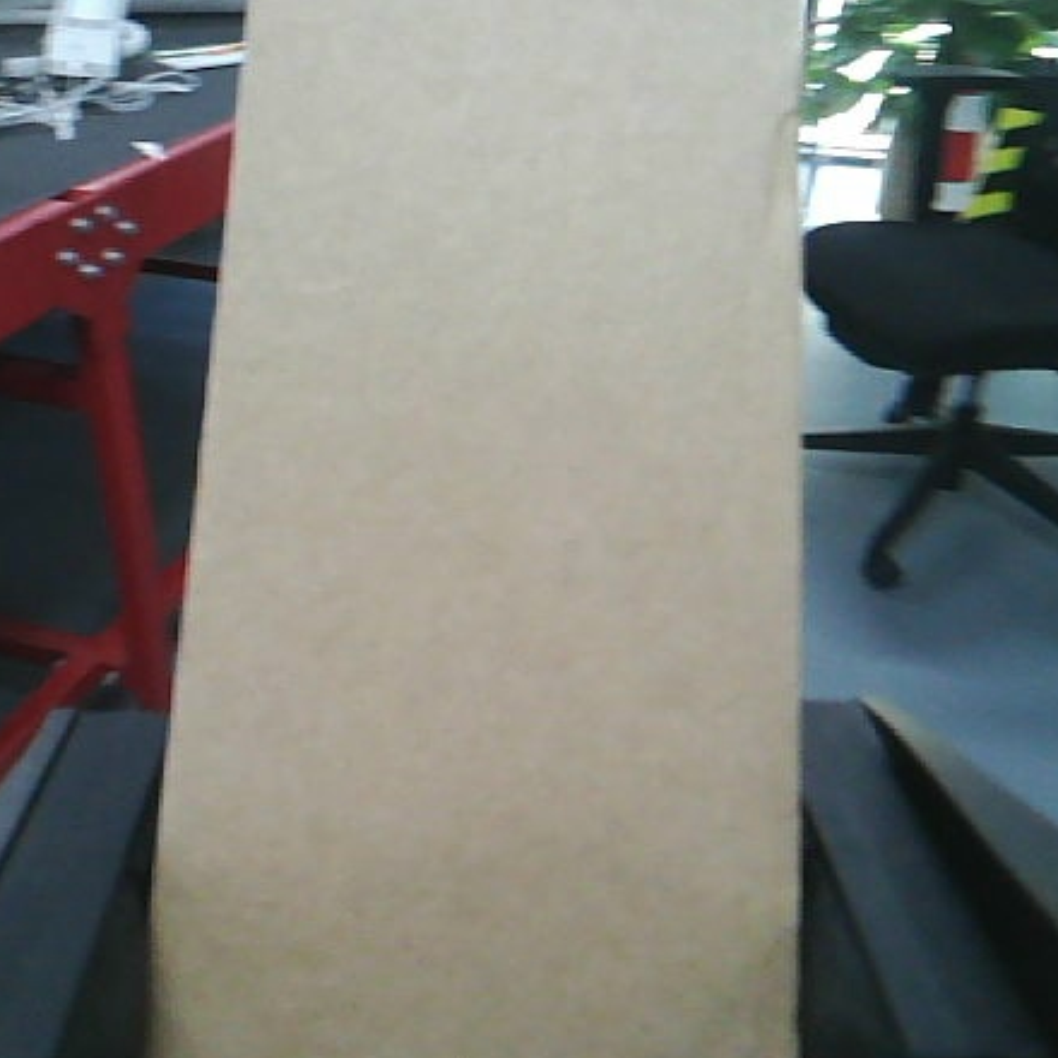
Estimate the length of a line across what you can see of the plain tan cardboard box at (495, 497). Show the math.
Real size ~ 4.7 cm
Endpoints: (197, 495), (798, 500)
Size in pixels = sqrt((798 - 197)**2 + (500 - 495)**2) = 601 px
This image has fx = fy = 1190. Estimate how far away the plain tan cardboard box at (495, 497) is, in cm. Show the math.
Distance = focal length * real size / size in pixels = 1190 * 4.7 / 601 = 9.3 cm
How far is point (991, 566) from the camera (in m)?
1.99
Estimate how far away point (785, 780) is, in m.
0.09
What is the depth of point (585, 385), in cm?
9.3
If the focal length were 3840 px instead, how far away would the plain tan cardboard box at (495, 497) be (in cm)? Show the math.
Distance = focal length * real size / size in pixels = 3840 * 4.7 / 601 = 30.0 cm
